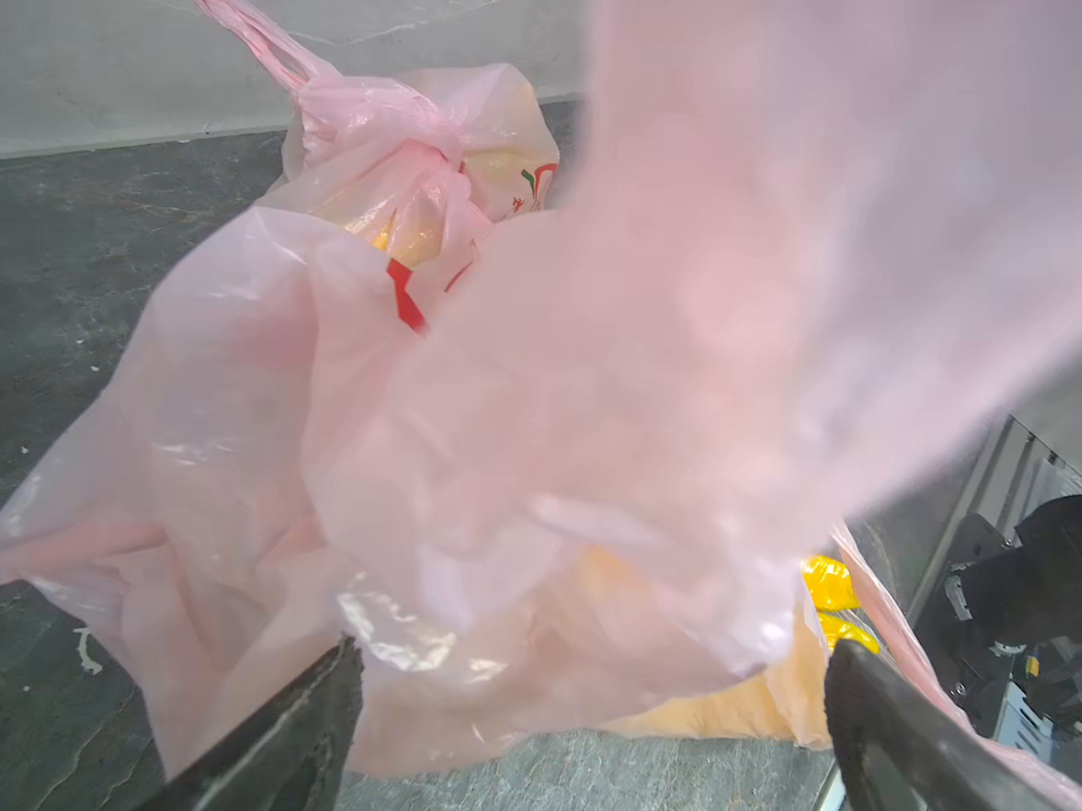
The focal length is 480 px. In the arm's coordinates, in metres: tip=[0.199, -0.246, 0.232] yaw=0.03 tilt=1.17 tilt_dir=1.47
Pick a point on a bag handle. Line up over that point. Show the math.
Bag handle: at (295, 66)
Spot straight below the gripper: (478, 764)
Gap right in the image ~ -0.174 m
Gap up in the image ~ 0.313 m
Image right, in the arm's axes = (cos(yaw), sin(yaw)) = (cos(0.03), sin(0.03)) = (1.000, 0.030)
Image up, in the arm's axes = (-sin(yaw), cos(yaw)) = (-0.030, 1.000)
Move = gap right * image right + gap up * image up = -0.174 * (1.000, 0.030) + 0.313 * (-0.030, 1.000) = (-0.183, 0.308) m
New position = tip + move = (0.199, -0.246) + (-0.183, 0.308) = (0.016, 0.062) m
Distance to move = sqrt((-0.183)**2 + 0.308**2) = 0.358 m
Lined up before the move (within 0.02 m)? 0.358 >= 0.02, so no
